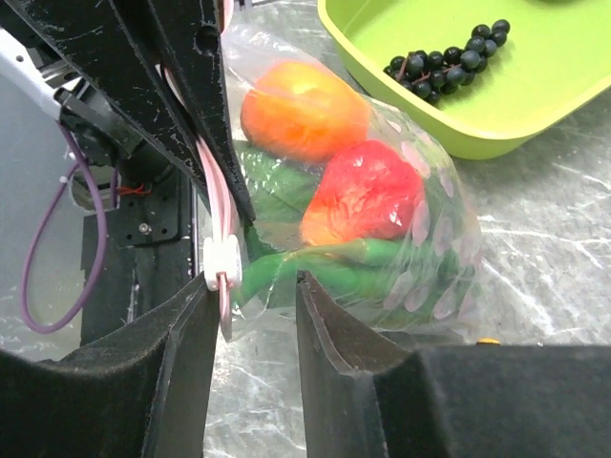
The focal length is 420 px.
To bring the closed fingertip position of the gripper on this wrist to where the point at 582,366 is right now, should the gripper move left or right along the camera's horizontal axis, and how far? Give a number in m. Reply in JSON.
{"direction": "right", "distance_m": 0.040}

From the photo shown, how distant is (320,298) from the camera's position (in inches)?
4.56

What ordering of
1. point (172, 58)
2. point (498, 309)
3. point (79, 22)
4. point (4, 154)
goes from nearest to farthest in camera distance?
point (79, 22) → point (172, 58) → point (498, 309) → point (4, 154)

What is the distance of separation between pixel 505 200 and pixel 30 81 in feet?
1.444

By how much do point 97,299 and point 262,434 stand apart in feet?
0.704

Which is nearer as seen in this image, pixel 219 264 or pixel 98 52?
pixel 98 52

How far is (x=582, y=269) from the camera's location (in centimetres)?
38.4

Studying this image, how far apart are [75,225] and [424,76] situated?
0.420 metres

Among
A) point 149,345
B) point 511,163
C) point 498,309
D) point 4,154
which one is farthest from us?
point 4,154

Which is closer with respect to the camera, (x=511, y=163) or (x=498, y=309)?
(x=498, y=309)

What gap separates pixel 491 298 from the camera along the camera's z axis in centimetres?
38.2

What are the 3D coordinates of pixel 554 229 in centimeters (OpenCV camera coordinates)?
(22.9, 0.0, 40.1)

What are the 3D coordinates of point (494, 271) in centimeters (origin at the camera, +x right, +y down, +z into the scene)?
(17.1, 3.9, 39.0)

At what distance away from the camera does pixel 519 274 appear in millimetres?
387

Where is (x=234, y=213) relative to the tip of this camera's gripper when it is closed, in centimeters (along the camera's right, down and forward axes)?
(-1.0, -2.4, 0.9)

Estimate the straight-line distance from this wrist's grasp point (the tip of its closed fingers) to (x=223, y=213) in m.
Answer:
0.027

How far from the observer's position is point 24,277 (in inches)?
17.04

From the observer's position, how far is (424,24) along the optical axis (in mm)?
509

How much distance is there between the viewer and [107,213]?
1.474 feet

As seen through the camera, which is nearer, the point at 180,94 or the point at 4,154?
the point at 180,94

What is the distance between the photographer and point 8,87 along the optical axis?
1.827 ft

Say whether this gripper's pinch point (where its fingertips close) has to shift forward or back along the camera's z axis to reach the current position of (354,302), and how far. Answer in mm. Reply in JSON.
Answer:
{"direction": "forward", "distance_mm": 67}

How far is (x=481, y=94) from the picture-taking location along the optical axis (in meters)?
0.461

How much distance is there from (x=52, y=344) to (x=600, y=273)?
52.2cm

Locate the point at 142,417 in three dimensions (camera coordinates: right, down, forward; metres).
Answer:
(-0.026, 0.031, 0.065)

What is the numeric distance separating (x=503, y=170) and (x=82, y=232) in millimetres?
454

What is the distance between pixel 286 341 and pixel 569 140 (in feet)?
1.132
